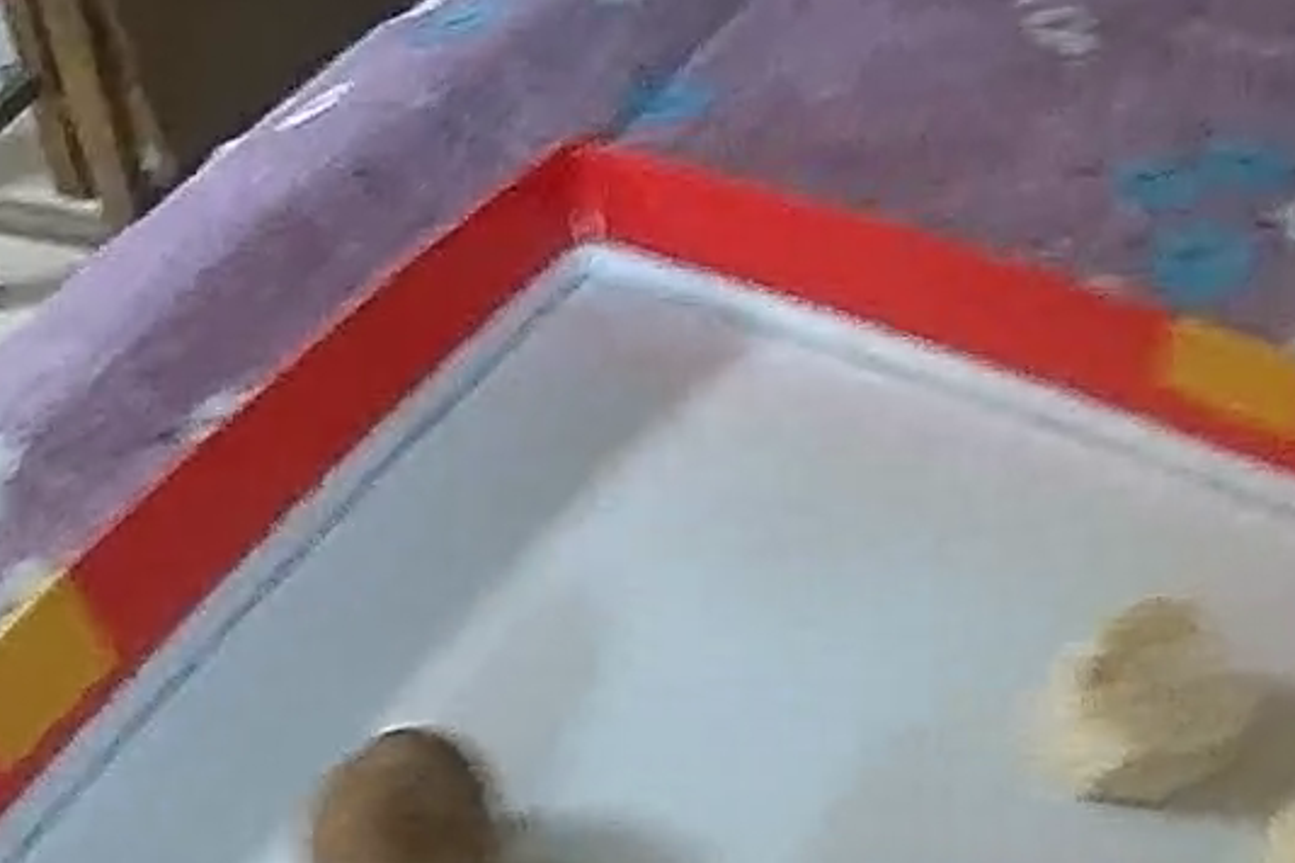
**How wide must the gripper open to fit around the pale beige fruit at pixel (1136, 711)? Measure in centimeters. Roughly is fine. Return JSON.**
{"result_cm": 3}

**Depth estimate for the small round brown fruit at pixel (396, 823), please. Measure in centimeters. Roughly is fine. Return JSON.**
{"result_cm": 17}

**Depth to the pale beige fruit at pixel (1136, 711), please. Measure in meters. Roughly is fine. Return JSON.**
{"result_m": 0.19}

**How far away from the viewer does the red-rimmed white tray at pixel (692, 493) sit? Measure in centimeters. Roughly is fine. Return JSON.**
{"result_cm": 23}

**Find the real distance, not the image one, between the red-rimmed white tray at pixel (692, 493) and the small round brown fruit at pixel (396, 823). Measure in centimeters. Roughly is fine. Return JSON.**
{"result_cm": 8}

